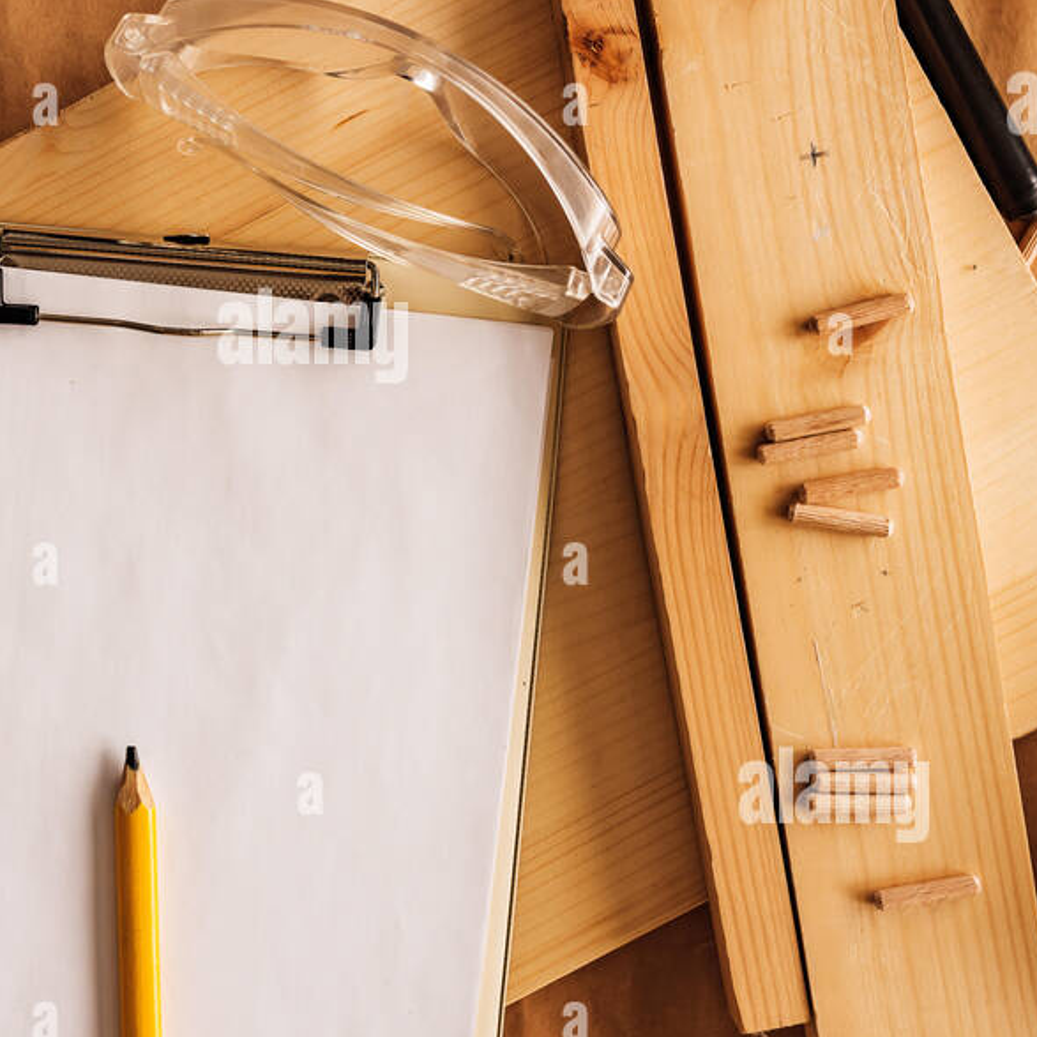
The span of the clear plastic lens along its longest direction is 161 mm.
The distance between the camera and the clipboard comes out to 462 mm.
